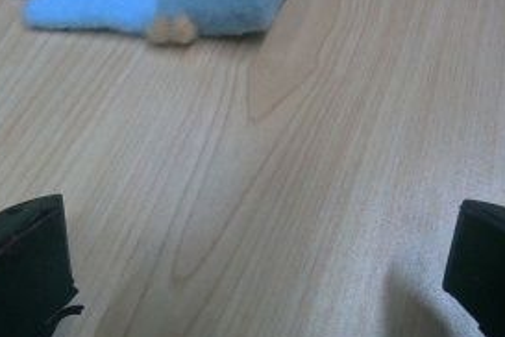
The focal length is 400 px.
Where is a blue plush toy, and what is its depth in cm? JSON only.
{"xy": [172, 10], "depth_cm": 14.5}
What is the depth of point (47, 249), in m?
0.077
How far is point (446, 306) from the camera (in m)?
0.099
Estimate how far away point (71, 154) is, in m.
0.132
